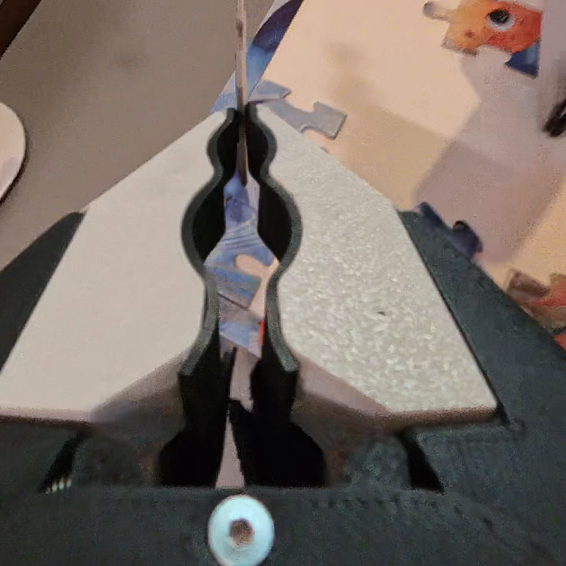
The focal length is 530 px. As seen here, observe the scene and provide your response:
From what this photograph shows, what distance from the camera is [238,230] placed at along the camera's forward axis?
242 millimetres

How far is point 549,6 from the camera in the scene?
0.183 m

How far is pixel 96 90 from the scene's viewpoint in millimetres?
249

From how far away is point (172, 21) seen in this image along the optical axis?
24.9 centimetres

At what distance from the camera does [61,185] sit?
0.807ft
